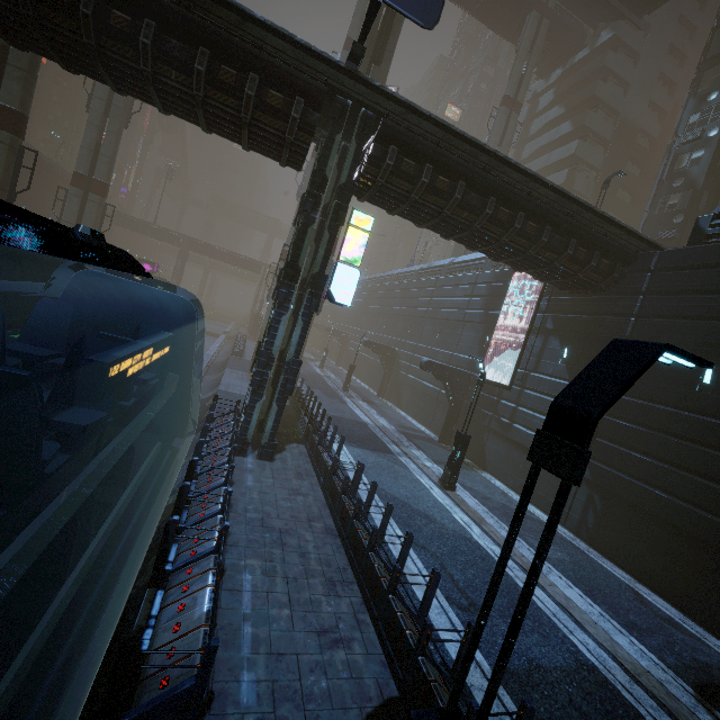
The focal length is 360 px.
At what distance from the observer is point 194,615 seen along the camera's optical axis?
16.6 feet

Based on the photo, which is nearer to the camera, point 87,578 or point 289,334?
point 87,578

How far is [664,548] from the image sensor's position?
11812 millimetres

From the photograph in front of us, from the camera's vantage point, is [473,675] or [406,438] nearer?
[473,675]

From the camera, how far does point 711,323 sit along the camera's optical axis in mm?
12094

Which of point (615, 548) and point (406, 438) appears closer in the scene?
point (615, 548)

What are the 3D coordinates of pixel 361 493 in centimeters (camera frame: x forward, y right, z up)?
(1227, 6, -454)

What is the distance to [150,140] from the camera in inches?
3091

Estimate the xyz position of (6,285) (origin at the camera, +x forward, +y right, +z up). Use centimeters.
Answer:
(1299, -1277, 270)

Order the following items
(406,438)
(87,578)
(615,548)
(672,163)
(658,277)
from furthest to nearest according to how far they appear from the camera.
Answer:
1. (672,163)
2. (406,438)
3. (658,277)
4. (615,548)
5. (87,578)

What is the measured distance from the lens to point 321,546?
8.66 meters

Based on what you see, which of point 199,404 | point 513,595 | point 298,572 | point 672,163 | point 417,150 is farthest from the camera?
point 672,163

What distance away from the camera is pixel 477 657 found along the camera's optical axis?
677 centimetres

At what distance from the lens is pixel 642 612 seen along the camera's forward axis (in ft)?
33.6

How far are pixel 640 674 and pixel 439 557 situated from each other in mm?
4565

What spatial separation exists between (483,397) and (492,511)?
334 inches

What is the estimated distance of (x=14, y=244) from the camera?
236cm

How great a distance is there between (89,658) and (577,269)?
57.5 ft

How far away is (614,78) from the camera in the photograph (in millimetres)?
37031

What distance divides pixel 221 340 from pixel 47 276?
28.1 meters

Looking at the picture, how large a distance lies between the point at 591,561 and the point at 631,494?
2.81 m

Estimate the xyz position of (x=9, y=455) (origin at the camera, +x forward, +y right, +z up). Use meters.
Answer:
(2.19, -2.14, -0.58)

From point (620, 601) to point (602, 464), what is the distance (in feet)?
17.1
